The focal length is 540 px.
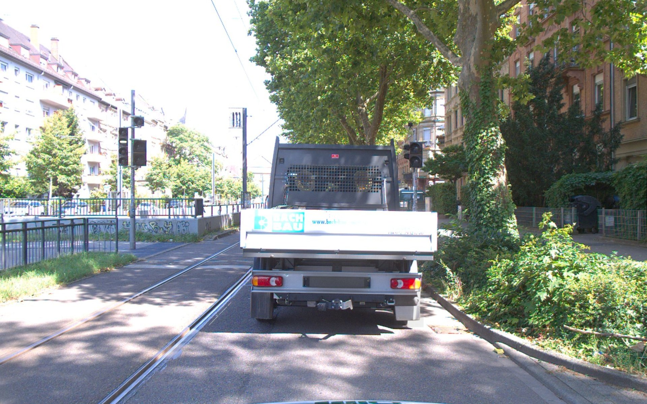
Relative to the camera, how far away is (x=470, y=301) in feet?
23.8

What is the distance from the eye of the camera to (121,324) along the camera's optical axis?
6.68 metres

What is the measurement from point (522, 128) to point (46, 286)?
23054mm

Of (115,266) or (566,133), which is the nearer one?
(115,266)

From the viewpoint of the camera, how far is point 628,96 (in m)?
27.3

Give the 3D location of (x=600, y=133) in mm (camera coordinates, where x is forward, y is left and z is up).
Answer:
(25214, -12575, 2873)

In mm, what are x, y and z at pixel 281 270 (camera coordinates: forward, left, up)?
(6139, 537, -778)

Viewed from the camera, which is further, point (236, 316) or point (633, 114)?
point (633, 114)

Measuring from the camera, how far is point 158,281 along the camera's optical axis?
10.1 meters

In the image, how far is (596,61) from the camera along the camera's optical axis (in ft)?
39.3

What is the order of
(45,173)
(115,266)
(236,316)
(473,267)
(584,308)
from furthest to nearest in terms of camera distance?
1. (45,173)
2. (115,266)
3. (473,267)
4. (236,316)
5. (584,308)

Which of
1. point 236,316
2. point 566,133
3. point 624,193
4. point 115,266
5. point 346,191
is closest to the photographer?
point 236,316

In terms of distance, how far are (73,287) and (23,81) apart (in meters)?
57.8

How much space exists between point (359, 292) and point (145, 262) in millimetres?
8443

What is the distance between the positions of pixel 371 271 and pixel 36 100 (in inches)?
2529

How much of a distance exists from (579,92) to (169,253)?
2646 cm

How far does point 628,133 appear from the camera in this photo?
26.9 m

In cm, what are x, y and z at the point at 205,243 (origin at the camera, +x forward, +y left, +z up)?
(1871, 423, -148)

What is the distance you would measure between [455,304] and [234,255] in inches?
336

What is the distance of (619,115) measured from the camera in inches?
1087

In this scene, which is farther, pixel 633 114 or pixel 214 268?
pixel 633 114

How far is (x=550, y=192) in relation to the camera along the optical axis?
2264 centimetres

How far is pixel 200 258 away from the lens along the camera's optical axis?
14156 mm
